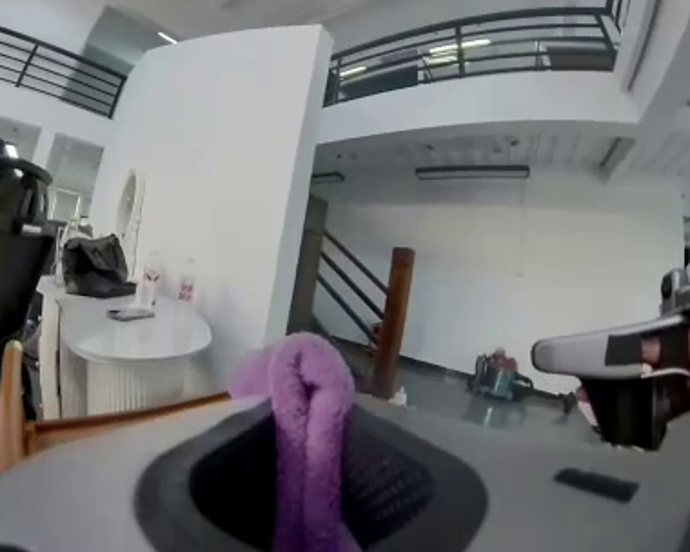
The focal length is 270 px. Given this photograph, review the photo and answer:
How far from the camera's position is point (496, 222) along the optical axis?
2967 mm

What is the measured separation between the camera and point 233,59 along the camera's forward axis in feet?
3.874

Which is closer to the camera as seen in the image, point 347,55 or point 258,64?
point 258,64

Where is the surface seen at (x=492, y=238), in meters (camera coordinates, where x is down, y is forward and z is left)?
(-0.407, 2.981, -1.690)

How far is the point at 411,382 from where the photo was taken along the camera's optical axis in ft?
8.787

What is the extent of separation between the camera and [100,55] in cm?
258.2

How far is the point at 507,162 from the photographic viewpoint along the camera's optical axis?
289.3 centimetres

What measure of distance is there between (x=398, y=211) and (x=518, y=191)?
1.448 m

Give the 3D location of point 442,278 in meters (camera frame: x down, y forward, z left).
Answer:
(0.036, 3.201, -1.145)

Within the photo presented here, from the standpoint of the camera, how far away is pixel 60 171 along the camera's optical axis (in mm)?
2548

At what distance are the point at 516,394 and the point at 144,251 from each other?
347.3 centimetres

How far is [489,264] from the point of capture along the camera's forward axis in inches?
117.54

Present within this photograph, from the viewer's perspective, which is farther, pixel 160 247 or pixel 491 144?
pixel 491 144

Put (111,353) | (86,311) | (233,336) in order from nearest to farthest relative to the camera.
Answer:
(111,353) < (86,311) < (233,336)

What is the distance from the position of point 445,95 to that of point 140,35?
16.699 ft

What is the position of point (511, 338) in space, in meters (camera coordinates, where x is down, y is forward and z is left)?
(0.686, 2.818, -1.826)

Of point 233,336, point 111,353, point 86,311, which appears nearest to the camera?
point 111,353

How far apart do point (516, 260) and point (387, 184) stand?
1.840 metres

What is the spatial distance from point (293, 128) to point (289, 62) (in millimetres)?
367

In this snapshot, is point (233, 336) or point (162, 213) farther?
point (162, 213)

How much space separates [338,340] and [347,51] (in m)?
3.571

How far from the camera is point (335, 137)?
2542 millimetres

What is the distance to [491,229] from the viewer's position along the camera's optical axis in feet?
9.826
